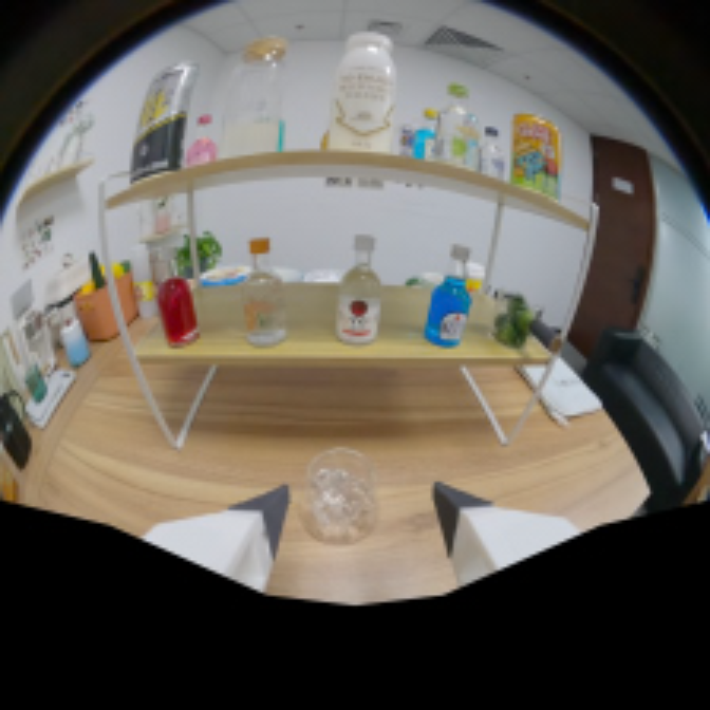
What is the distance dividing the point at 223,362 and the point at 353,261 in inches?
75.64

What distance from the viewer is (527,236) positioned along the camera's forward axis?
1.93 m

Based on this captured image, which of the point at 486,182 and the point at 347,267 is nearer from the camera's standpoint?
the point at 486,182

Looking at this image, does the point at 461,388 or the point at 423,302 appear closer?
the point at 423,302

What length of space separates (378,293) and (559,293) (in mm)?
2996

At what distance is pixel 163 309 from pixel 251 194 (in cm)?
190.0

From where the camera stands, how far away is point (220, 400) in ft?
1.32

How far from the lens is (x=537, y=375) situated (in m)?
0.48

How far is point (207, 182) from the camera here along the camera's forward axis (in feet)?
0.67

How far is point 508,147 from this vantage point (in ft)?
4.81

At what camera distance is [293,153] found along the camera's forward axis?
0.15m

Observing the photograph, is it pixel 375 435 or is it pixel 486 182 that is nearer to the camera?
pixel 486 182

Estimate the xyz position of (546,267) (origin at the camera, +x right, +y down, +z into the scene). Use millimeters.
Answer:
(1853, -864, 2101)

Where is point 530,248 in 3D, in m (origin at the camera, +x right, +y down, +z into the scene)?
(1.590, -0.980, 1.993)

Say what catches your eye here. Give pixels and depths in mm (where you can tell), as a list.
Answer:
- small green plant (511, 321): 267 mm
- large white bottle (362, 96)
- white wire shelf (340, 347)
- wooden table (207, 461): 308 mm
- red label (359, 296): 232 mm
- clear glass cup (340, 492)

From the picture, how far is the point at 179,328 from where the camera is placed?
0.23 m

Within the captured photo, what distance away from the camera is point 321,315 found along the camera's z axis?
31.2 cm

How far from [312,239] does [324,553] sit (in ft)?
6.54
